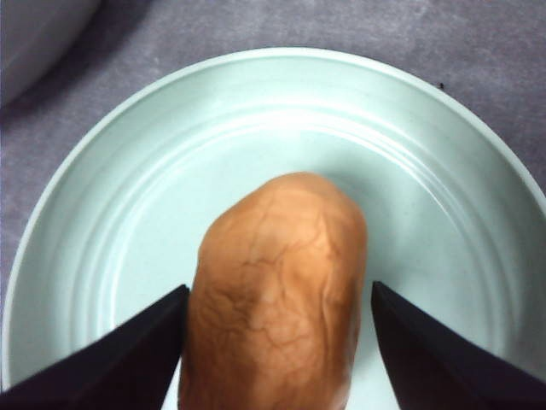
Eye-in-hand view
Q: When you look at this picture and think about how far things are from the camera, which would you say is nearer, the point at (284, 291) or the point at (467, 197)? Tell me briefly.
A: The point at (284, 291) is the nearer one.
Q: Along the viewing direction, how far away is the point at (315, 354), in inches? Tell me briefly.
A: The point at (315, 354) sits about 3.7 in away.
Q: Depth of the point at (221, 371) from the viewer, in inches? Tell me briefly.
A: 3.8 in, roughly.
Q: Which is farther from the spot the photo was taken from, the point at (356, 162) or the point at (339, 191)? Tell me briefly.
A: That's the point at (356, 162).
